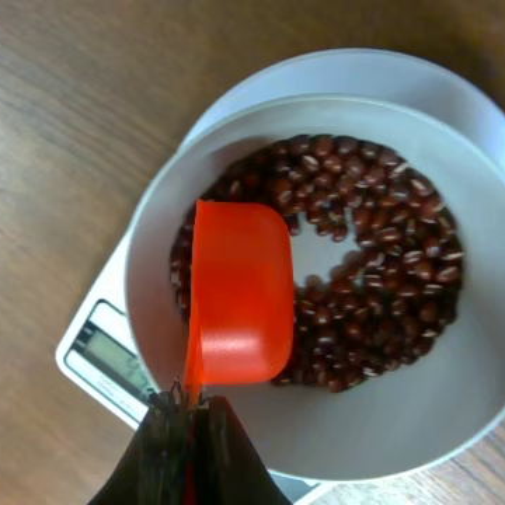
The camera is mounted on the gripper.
Prompt: Determine the distance from the scoop seen at (241, 267) to the bowl seen at (364, 434). Give it in m. Number only.
Response: 0.080

Prompt: Which sits further from the lens, the scale seen at (389, 76) or the scoop seen at (241, 267)?
Response: scale

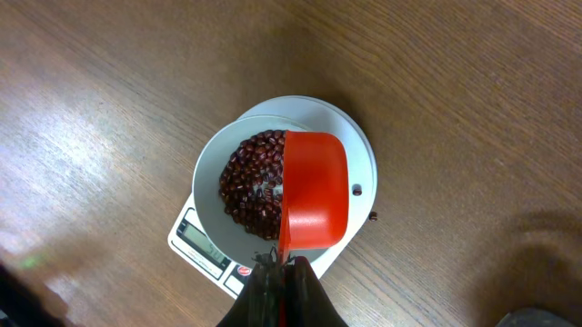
Prompt: Determine the distance from the scale seen at (307, 110) to the scoop seen at (316, 190). Give it in m. Number only.
Response: 0.142

Prompt: Which sits further from the lens, the scoop seen at (316, 190) or the scale seen at (307, 110)?
Response: scale

